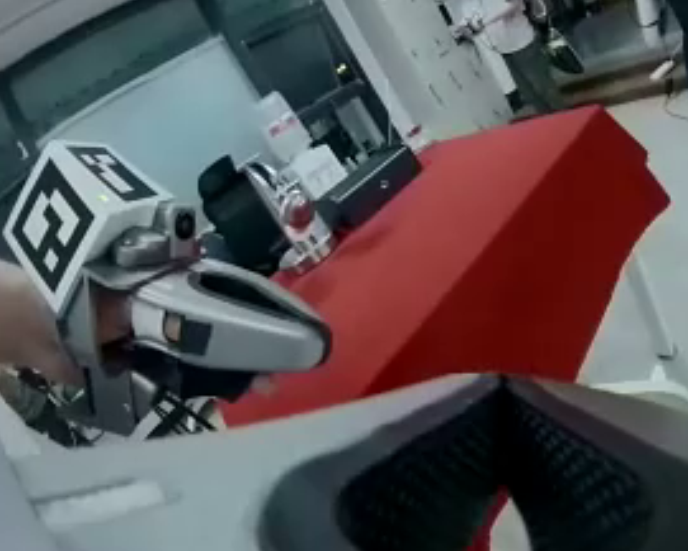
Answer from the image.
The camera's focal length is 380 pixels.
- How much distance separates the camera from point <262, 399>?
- 548 mm
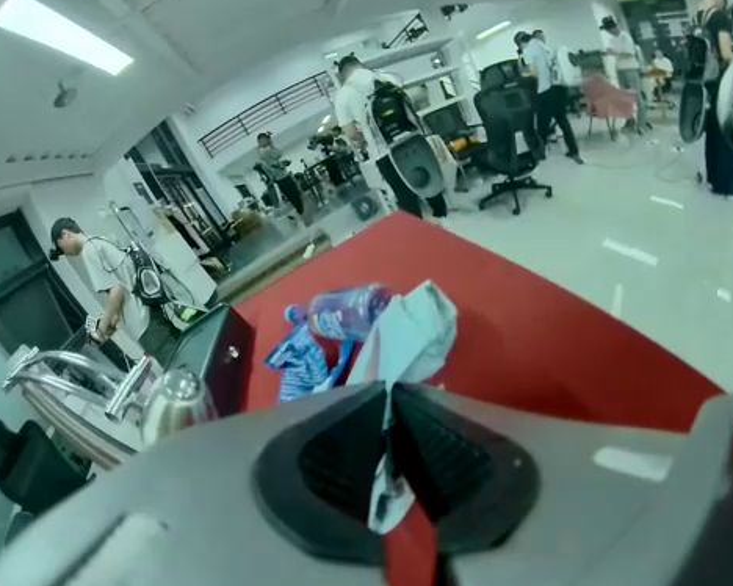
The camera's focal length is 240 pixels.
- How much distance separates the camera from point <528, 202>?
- 1664 mm
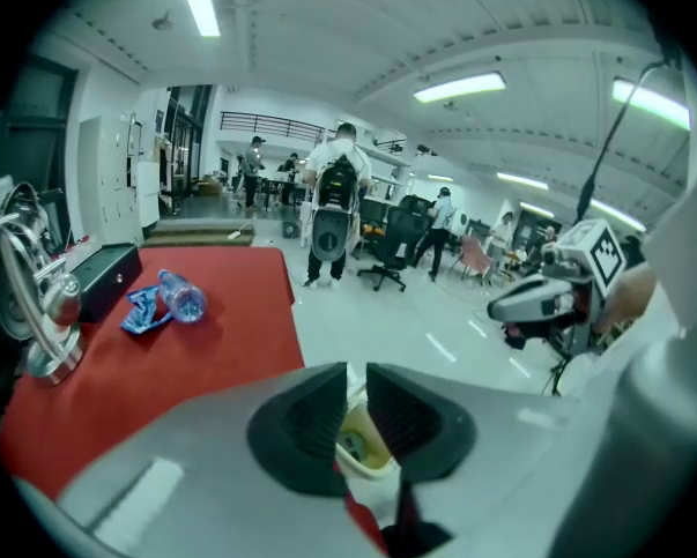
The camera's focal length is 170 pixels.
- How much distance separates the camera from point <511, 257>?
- 3156 mm
